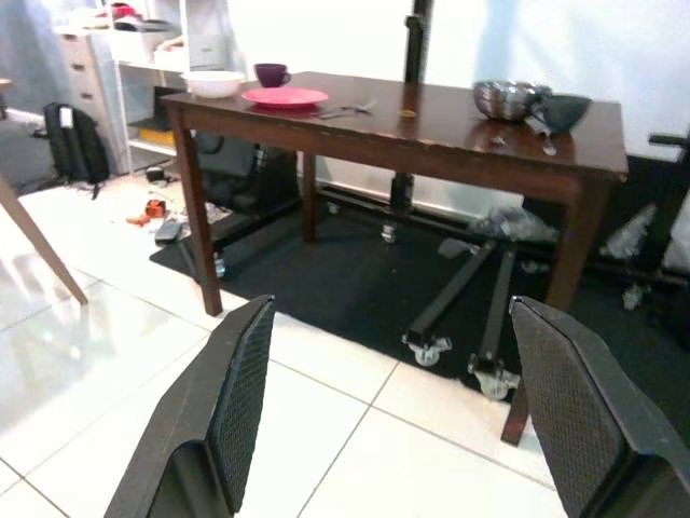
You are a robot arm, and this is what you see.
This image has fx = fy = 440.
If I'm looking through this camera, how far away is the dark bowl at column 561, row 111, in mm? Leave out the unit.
792
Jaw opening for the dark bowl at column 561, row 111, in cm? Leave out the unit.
9.1
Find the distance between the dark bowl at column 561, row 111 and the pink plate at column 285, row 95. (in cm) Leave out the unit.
57.3
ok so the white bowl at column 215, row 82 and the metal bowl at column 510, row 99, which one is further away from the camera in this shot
white bowl
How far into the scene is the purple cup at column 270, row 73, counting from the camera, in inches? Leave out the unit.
43.5
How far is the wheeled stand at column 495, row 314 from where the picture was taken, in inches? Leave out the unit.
46.2
